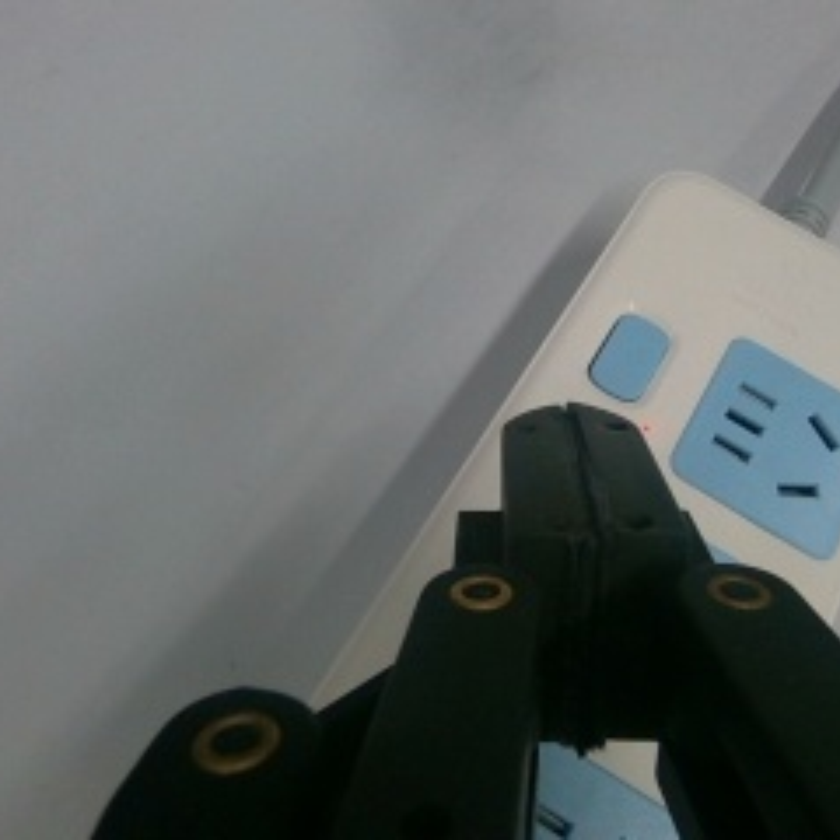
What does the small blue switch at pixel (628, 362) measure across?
roughly 11 mm

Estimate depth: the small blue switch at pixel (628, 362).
roughly 147 mm

